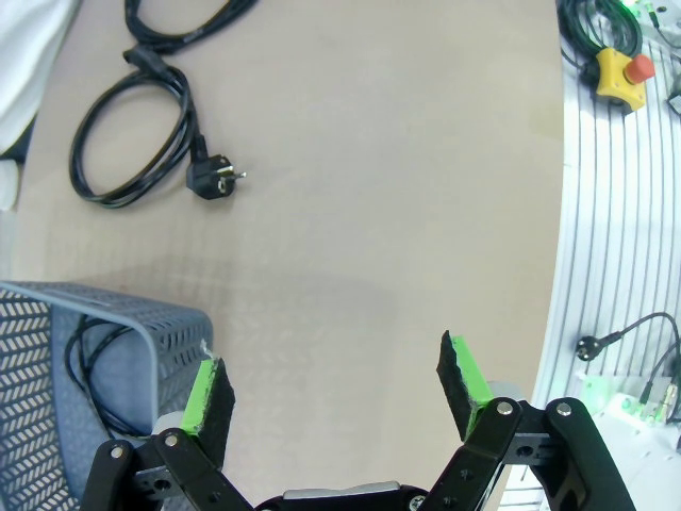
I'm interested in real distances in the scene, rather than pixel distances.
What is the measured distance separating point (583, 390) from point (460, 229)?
346 mm

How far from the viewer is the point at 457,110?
329 millimetres

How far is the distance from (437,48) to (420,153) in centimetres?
11.4

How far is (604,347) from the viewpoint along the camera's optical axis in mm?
459

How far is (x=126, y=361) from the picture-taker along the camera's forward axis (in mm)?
337

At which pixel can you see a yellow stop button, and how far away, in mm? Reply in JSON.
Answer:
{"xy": [619, 78], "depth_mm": 406}

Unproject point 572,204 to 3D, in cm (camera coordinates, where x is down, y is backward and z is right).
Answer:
(-7.8, -46.5, 32.1)

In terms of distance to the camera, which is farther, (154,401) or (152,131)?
(152,131)

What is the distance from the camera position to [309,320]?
334mm

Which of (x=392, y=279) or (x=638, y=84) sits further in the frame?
(x=638, y=84)

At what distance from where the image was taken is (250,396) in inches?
13.26

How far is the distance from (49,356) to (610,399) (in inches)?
29.17

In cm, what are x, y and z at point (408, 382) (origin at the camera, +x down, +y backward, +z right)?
(10.9, -33.2, 6.0)

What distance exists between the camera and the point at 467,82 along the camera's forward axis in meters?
0.329

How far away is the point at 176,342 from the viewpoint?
0.255m

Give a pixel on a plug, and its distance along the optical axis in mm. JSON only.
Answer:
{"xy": [210, 178], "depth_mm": 308}

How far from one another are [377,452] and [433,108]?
325 millimetres

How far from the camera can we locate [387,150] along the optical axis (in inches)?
13.05

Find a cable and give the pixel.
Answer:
(86, 345)

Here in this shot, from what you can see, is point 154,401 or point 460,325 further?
point 460,325
